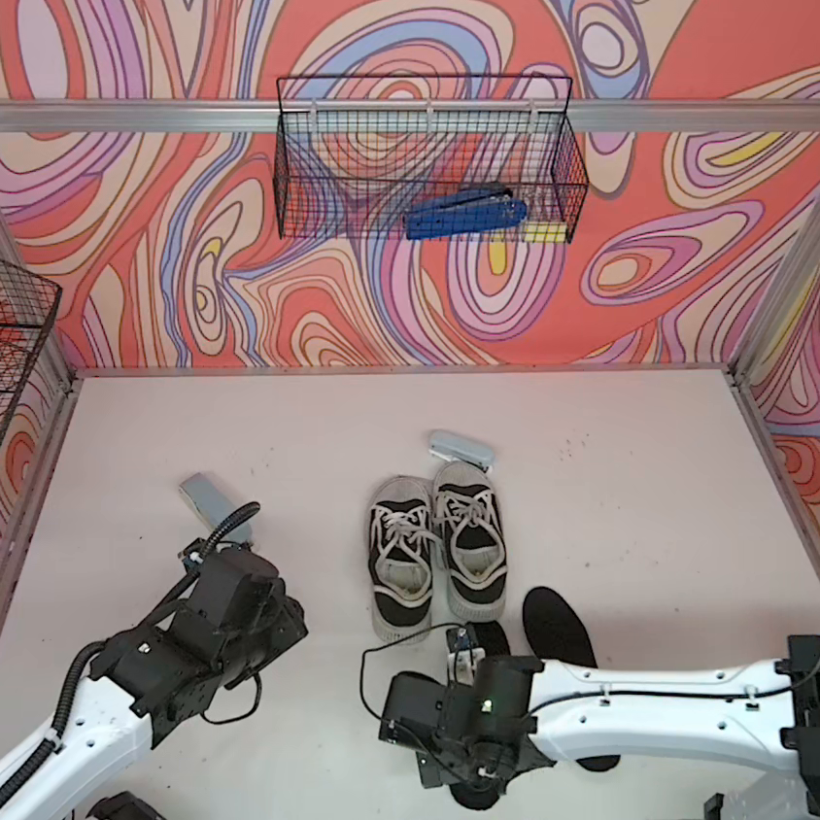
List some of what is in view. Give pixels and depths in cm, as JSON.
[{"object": "small grey white device", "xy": [474, 453], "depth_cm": 106.2}]
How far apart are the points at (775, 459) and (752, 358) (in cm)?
18.0
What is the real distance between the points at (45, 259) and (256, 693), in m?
0.758
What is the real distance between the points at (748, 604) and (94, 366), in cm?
110.6
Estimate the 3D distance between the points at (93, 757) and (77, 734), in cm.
2.2
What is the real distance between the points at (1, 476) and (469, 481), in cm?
70.1
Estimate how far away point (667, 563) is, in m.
0.995
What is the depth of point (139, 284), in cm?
113.1
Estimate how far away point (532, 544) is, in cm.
99.0
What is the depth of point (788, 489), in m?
1.128
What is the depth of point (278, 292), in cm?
115.0
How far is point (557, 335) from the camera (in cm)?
122.0
